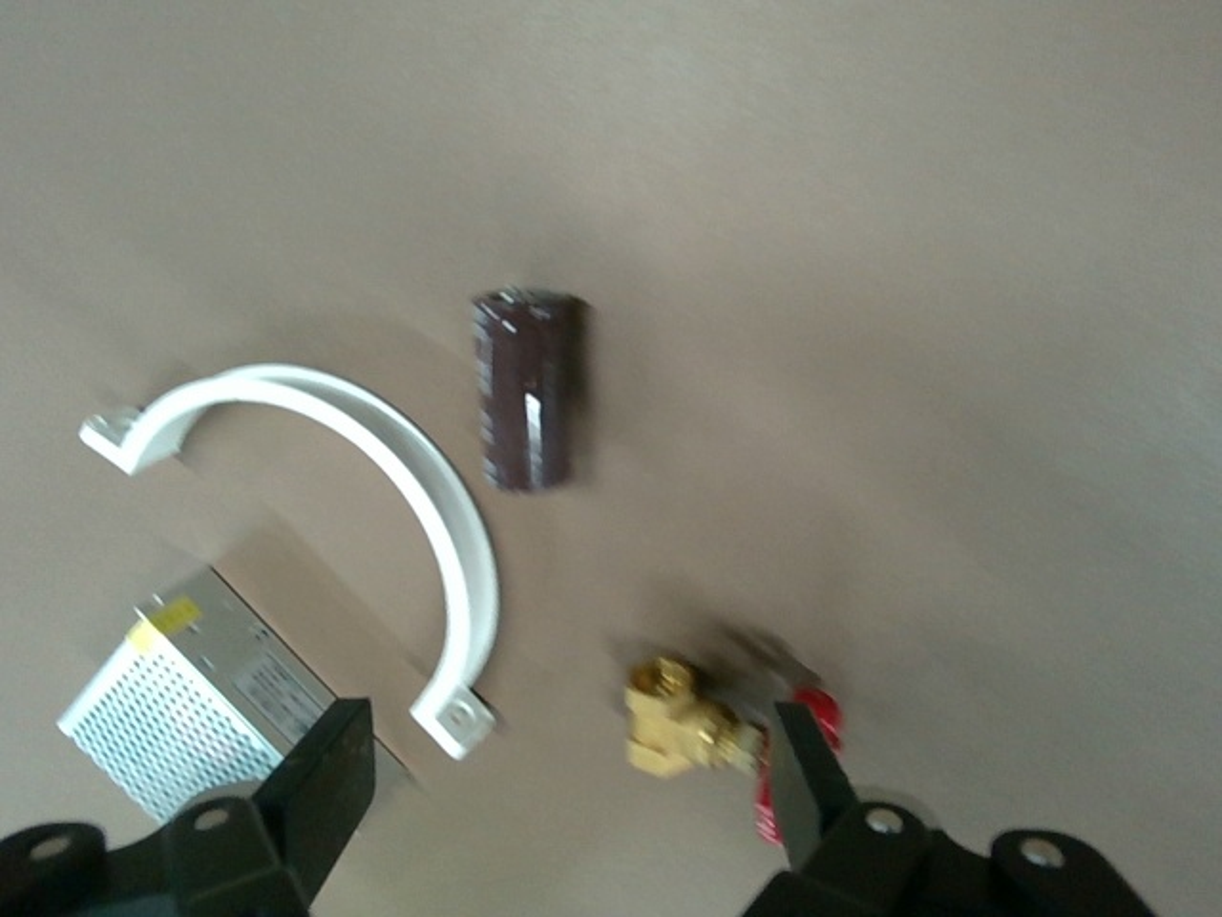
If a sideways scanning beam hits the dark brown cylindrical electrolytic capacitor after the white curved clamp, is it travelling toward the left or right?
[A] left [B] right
[B]
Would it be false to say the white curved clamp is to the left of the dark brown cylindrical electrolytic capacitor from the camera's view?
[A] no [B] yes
[A]
